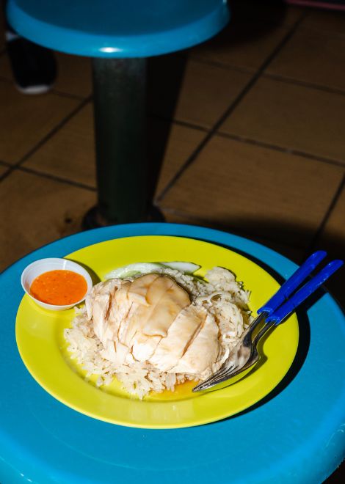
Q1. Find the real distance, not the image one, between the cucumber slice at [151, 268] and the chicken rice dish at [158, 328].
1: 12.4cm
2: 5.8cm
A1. 1: 12.4cm

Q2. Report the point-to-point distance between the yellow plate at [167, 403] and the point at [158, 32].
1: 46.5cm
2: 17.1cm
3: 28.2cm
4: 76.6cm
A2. 1: 46.5cm

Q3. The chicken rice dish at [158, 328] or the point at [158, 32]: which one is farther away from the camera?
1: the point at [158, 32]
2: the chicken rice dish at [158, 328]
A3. 1: the point at [158, 32]

